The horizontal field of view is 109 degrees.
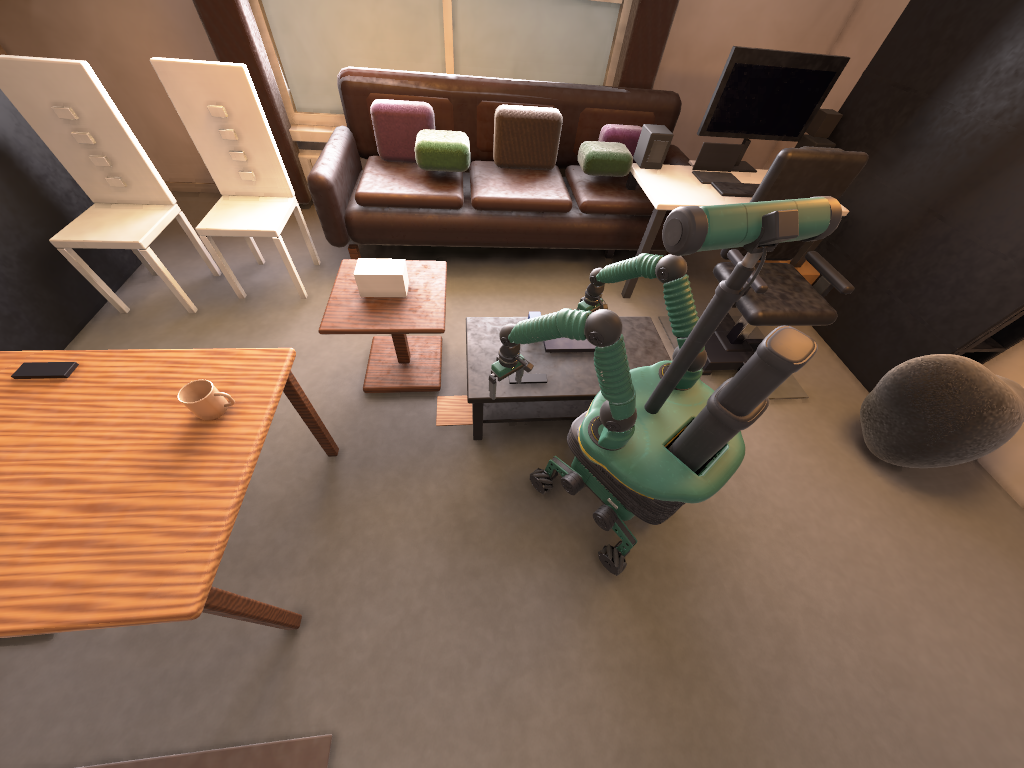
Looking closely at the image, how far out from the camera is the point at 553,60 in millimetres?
2791

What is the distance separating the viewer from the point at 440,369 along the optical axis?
2.198 m

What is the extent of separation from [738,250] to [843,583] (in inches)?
68.15

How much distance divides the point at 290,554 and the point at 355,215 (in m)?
2.052

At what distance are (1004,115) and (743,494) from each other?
7.367 ft

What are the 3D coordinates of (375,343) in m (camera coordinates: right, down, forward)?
(-0.855, -0.254, 2.275)

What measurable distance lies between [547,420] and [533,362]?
1.103 feet

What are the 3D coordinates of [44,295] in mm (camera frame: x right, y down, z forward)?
(-2604, -493, 2023)

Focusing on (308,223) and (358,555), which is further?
(308,223)

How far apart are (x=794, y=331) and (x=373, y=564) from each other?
169.5 cm

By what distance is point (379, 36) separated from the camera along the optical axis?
2.599m

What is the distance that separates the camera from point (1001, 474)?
6.714 ft

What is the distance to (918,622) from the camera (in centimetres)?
158.5

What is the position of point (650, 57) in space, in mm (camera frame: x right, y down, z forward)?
(1003, -2365, 2632)

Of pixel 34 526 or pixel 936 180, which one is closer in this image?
pixel 34 526

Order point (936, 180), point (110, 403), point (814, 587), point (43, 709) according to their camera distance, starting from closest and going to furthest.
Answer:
point (110, 403) → point (43, 709) → point (814, 587) → point (936, 180)

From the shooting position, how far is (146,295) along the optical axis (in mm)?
2447

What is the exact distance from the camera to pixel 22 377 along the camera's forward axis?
1.155 meters

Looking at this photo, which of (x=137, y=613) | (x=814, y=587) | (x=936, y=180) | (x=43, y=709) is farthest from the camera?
(x=936, y=180)

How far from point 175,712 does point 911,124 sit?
176.72 inches

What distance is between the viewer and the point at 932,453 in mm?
1792

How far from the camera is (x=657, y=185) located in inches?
95.14
